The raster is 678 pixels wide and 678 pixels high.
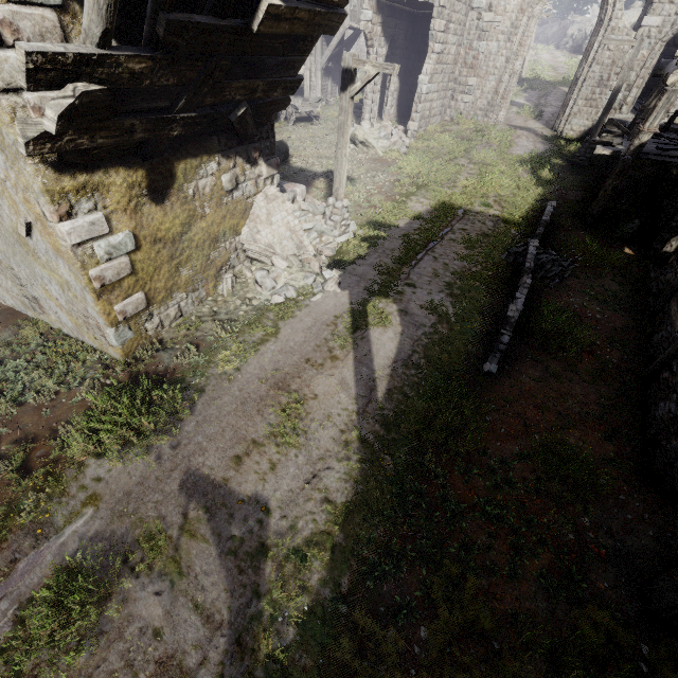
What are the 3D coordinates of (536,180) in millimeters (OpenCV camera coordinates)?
(8956, -7179, 15367)

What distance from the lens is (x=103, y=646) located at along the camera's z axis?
158 inches

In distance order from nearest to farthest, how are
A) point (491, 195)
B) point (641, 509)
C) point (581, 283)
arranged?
1. point (641, 509)
2. point (581, 283)
3. point (491, 195)

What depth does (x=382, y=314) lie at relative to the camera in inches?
333

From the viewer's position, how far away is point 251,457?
580 centimetres

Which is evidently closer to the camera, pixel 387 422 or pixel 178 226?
pixel 387 422

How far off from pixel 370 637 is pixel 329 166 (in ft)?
55.5

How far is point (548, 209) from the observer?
38.3 feet

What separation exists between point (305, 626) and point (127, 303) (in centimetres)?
632

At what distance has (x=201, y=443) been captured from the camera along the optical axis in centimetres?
591

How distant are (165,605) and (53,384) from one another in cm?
484

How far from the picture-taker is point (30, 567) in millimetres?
4520

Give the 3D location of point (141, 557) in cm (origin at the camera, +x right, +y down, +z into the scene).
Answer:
(-273, 302, 468)

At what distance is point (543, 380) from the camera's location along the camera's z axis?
7.41m

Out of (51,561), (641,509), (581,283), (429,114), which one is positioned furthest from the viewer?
(429,114)

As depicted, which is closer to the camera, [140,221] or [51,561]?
[51,561]

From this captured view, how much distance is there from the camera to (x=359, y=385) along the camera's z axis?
22.7ft

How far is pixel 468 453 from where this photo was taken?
20.1 feet

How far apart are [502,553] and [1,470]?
7.90 metres

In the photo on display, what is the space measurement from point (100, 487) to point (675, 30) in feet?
92.5

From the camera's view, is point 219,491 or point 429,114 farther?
point 429,114

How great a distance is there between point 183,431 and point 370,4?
2121 cm

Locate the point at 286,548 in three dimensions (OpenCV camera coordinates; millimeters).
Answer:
(-743, 2965, 4805)
